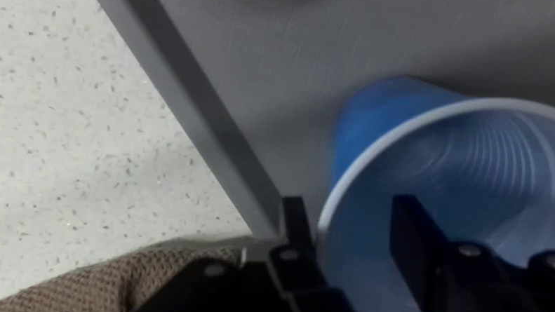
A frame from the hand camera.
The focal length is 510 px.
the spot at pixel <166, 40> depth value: 243 millimetres
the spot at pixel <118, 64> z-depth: 247 millimetres
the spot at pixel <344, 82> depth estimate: 251 millimetres
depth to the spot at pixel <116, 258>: 258 millimetres
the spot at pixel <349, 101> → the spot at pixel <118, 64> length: 112 millimetres
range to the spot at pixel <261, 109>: 255 millimetres
